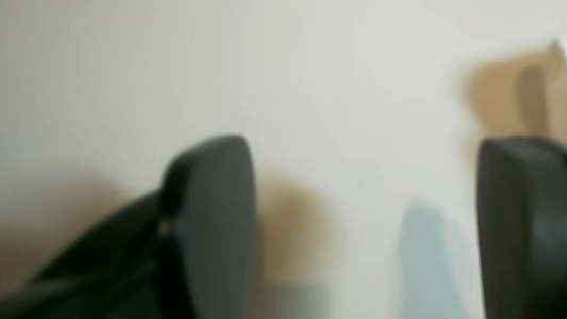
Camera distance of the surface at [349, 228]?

207 mm.

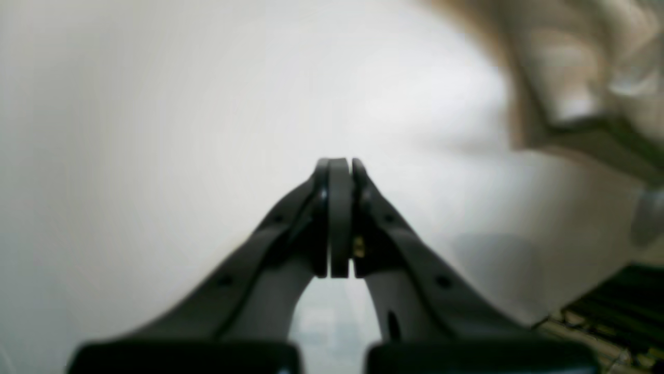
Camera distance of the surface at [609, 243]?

172 mm.

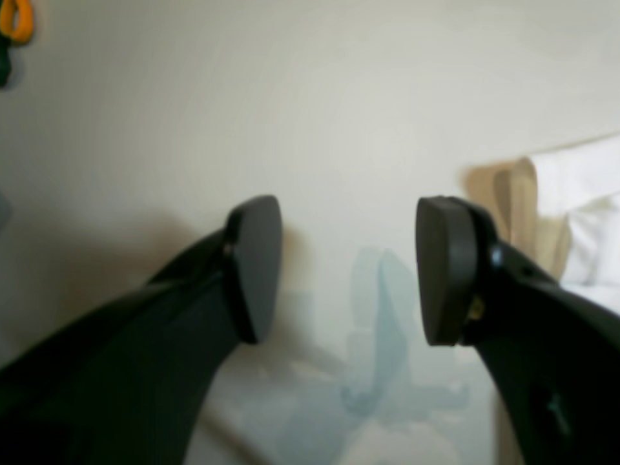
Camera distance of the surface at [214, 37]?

258 mm.

